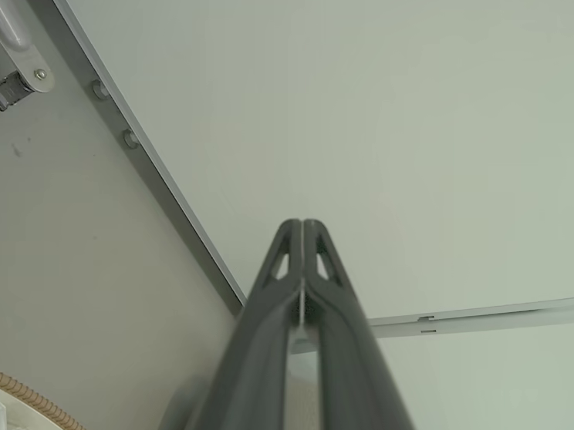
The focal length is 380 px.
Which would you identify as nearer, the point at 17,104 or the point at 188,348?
the point at 17,104

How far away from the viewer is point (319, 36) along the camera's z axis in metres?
0.53

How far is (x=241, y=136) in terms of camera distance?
2.138 ft

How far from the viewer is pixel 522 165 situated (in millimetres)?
600

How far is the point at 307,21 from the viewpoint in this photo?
20.55 inches

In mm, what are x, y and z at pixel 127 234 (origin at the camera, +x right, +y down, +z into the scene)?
(-299, 37, 709)

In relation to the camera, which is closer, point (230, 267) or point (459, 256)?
point (459, 256)

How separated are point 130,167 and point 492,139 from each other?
0.66m

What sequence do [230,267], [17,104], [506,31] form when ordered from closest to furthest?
[506,31], [17,104], [230,267]

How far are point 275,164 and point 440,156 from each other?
28.3 centimetres

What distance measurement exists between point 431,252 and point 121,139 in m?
0.66

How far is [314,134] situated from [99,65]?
37.2 centimetres

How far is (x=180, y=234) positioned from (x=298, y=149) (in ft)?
1.22

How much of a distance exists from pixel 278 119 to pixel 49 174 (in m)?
0.37

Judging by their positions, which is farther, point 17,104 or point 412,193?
point 412,193

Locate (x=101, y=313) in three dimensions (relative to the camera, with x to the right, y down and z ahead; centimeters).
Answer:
(-30.7, 16.3, 62.3)

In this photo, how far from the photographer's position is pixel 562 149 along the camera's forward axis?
56.8 cm

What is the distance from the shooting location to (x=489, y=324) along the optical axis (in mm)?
855

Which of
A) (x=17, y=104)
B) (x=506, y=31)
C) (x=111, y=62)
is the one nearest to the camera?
(x=506, y=31)

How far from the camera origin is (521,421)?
3.517ft

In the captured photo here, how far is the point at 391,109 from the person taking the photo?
58.0cm

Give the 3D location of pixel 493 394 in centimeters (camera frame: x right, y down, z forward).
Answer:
(56.8, 49.3, 101.1)

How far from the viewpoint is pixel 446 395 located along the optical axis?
1.05m
